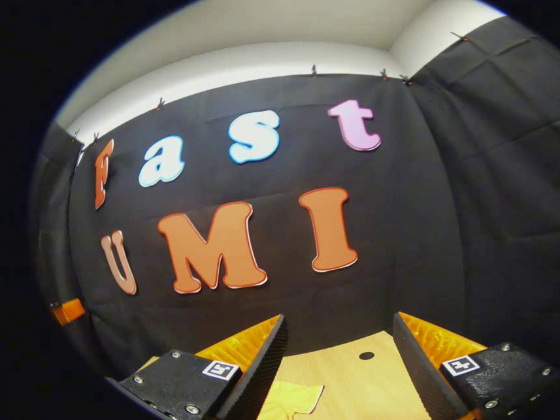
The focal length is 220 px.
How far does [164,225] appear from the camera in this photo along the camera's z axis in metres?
0.638

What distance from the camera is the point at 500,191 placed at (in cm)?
41.6

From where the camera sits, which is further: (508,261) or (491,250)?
(491,250)

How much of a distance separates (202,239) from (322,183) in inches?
17.14

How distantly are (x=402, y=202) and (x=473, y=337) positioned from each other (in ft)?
2.670

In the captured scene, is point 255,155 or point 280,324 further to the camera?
point 255,155

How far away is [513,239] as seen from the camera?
1.216ft

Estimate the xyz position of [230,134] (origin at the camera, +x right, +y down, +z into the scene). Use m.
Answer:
(-0.188, -0.299, 0.691)

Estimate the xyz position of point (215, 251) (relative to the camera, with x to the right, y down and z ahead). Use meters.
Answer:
(-0.207, 0.142, 0.635)

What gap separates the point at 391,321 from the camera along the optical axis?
64.4cm

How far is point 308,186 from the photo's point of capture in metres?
0.666

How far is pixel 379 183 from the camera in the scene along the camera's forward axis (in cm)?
68.3

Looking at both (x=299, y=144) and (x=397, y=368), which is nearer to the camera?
(x=397, y=368)

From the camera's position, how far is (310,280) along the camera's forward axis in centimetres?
64.0

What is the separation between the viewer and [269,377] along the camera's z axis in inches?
3.29

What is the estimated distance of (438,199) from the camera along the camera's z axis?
641 mm

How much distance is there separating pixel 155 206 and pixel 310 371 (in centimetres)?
81.4

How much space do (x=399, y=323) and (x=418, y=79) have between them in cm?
113.7

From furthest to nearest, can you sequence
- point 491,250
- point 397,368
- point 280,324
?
point 491,250 → point 397,368 → point 280,324

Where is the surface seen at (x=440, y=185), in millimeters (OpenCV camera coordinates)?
(612, -127, 642)

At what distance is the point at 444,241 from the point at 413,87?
849 mm

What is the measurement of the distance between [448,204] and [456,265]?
0.962 feet

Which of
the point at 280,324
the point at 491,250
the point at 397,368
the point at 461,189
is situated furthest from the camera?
the point at 461,189
